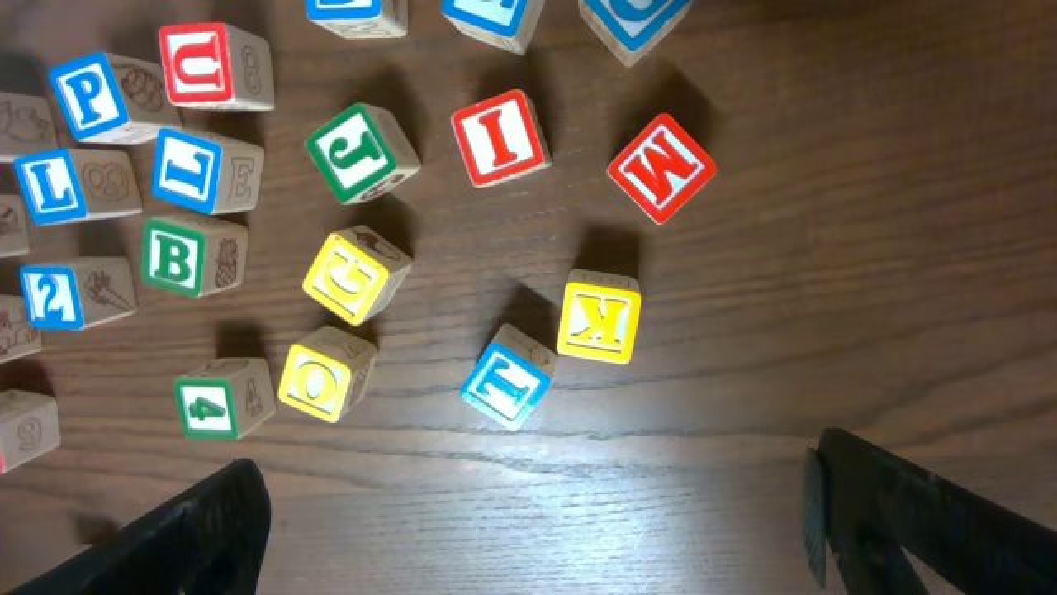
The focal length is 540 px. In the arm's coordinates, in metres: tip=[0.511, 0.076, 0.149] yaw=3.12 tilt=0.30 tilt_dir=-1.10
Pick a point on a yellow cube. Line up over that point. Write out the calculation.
Yellow cube: pixel (603, 298)
Where the gripper would land: (568, 330)
Gap right in the image ~ 0.014 m
Gap up in the image ~ 0.013 m
Image right, in the arm's axes = (cos(yaw), sin(yaw)) = (cos(3.12), sin(3.12)) = (-1.000, 0.022)
Image up, in the arm's axes = (-sin(yaw), cos(yaw)) = (-0.022, -1.000)
Move = gap right * image right + gap up * image up = 0.014 * (-1.000, 0.022) + 0.013 * (-0.022, -1.000) = (-0.014, -0.013) m
Goal = tip + move = (0.511, 0.076) + (-0.014, -0.013) = (0.497, 0.063) m
Distance to move = sqrt((-0.014)**2 + (-0.013)**2) = 0.019 m
Lined up before the move (within 0.02 m)? 0.019 < 0.02, so yes
